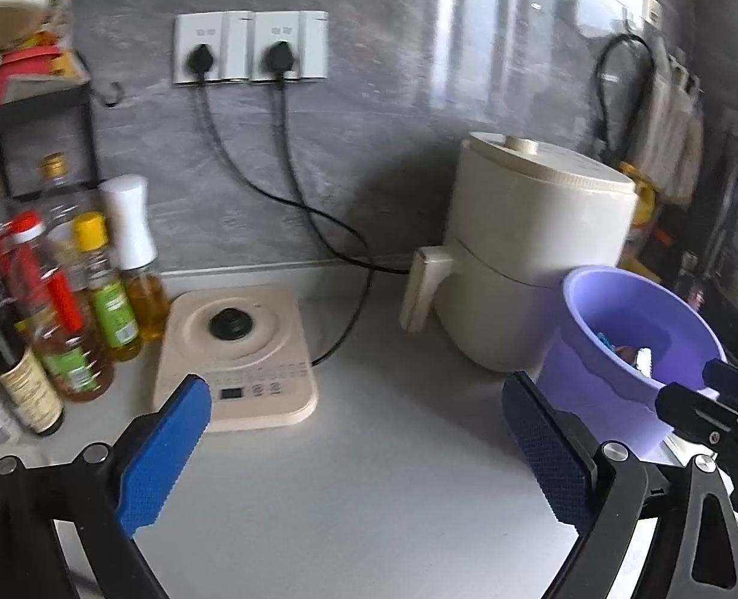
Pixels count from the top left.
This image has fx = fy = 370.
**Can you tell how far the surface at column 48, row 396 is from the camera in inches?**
10.5

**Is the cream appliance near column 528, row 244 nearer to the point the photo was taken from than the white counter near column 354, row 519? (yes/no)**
No.

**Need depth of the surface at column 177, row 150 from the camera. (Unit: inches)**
14.8

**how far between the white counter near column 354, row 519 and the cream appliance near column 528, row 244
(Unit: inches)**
11.8

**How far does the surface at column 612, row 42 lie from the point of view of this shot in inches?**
16.7

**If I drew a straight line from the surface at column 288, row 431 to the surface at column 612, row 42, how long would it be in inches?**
31.0

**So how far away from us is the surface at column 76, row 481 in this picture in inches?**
2.0

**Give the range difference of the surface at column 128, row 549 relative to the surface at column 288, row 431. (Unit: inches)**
-12.0

